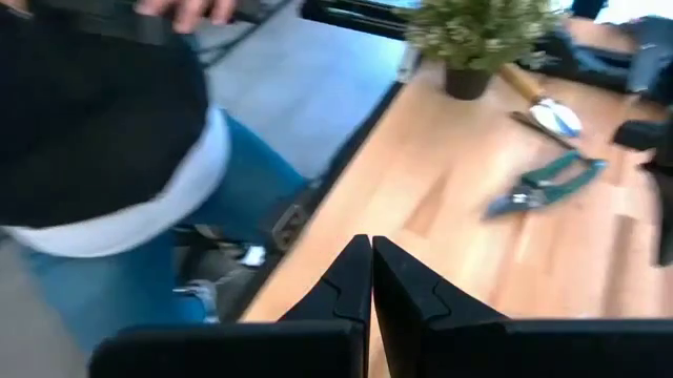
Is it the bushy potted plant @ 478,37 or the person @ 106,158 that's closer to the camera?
bushy potted plant
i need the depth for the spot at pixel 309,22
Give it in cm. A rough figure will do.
232
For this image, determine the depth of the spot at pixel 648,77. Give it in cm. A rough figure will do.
48
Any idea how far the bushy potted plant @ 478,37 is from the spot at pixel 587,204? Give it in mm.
237
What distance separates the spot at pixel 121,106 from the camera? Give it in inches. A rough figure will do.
19
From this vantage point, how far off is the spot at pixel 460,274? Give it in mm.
370
